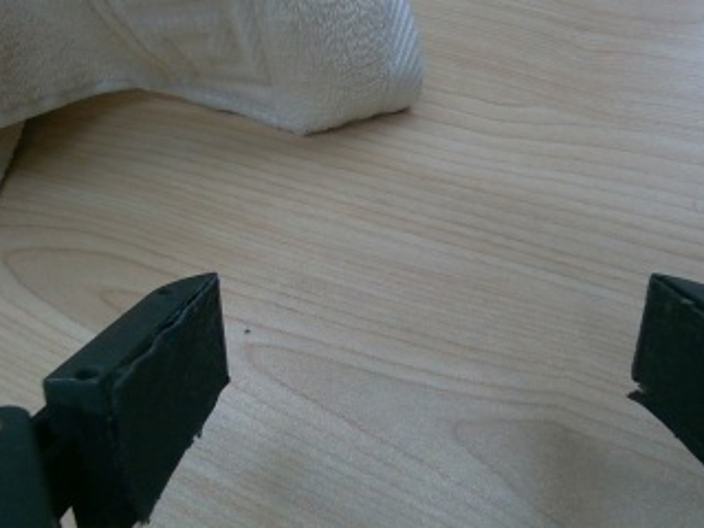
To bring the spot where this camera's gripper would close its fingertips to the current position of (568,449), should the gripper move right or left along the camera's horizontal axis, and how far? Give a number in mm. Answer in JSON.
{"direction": "right", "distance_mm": 35}

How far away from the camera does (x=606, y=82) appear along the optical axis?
0.609 feet

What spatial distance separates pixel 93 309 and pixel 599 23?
235 millimetres

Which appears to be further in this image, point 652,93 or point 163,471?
point 652,93

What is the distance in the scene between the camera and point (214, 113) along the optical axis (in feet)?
0.627

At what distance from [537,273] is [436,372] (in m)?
0.044

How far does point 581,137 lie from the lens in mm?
169

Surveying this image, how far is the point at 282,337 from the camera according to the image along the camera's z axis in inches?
5.23

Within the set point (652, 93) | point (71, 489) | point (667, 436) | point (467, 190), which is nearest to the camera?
point (71, 489)

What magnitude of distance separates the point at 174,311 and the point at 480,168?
121 millimetres

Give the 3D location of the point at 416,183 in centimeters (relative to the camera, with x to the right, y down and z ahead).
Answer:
(2.2, -2.7, 16.2)

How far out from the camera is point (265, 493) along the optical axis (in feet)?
0.363

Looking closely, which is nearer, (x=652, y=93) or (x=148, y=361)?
(x=148, y=361)

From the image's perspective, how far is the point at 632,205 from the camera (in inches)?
5.88

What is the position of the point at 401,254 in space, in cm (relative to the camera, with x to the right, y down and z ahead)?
(1.5, -0.3, 14.6)

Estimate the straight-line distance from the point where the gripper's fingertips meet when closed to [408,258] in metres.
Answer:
0.034

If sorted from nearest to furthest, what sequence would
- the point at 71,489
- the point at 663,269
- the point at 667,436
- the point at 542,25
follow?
the point at 71,489, the point at 667,436, the point at 663,269, the point at 542,25

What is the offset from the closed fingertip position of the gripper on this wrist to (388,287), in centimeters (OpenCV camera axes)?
(-0.6, 0.0, 2.8)

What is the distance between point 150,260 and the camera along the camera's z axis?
15.2cm

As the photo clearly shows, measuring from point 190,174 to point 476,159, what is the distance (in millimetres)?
101

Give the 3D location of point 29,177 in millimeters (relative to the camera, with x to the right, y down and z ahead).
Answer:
(-114, -31, 177)

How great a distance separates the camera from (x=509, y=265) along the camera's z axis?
0.461 ft

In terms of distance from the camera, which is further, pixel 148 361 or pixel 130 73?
pixel 130 73

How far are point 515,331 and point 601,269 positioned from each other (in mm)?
35

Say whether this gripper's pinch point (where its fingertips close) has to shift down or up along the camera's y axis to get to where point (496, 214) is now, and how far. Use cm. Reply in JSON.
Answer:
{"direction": "up", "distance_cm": 2.2}

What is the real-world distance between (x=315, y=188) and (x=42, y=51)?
100 millimetres

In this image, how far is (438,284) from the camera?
13.9cm
